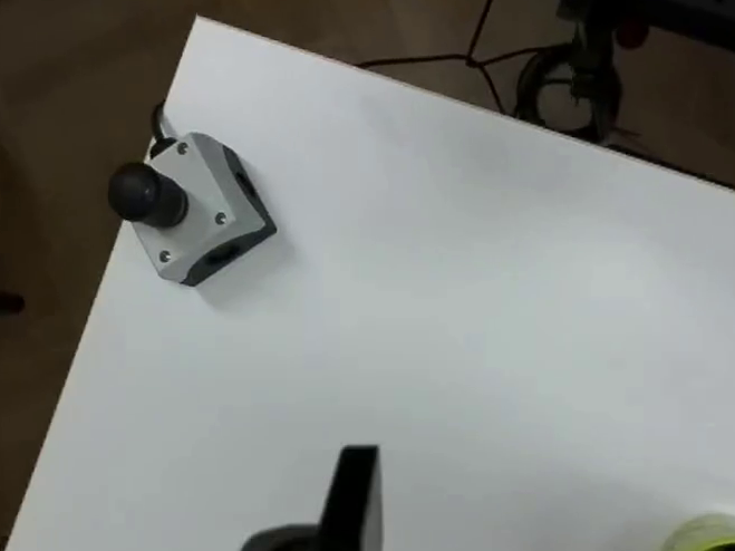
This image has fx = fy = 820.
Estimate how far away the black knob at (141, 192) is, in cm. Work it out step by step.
True span ≈ 5.0 cm
Edge pixels: (108, 185), (186, 203)
Span in pixels = √((186 - 108)² + (203 - 185)²) = 80 px
Distance = focal length · true span / span in pixels = 820 · 5.0 / 80 = 51.2 cm
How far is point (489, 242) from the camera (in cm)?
57.2
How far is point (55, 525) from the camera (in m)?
0.641
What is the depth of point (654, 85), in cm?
135.2
